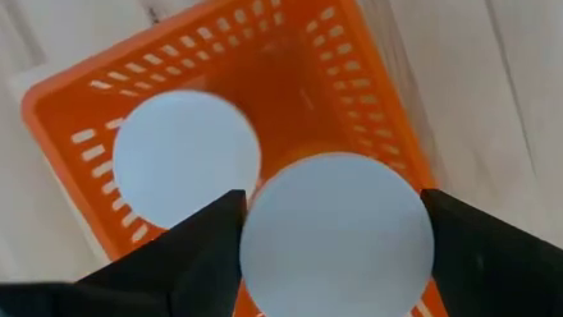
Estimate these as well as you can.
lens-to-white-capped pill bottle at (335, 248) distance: 4in
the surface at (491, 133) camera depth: 8in
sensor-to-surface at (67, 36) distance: 7in
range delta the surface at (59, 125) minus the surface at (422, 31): -2in
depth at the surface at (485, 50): 8in
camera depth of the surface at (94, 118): 6in
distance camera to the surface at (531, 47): 8in
